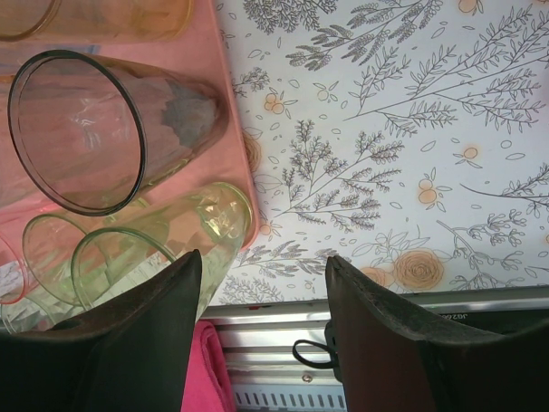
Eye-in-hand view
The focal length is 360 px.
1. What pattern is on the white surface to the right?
Leafy sprigs and orange flower or berry shapes
2. Along the approach axis only, how far from the fingertips to the tray located at (x=233, y=110)?
roughly 17.0 cm
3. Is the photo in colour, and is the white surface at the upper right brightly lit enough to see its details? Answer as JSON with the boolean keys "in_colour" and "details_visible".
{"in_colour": true, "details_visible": true}
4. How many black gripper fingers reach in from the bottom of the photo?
Two
5. Can you confirm the jaws are lined up with the tray located at (x=233, y=110) to within 2 cm? Yes or no?
no
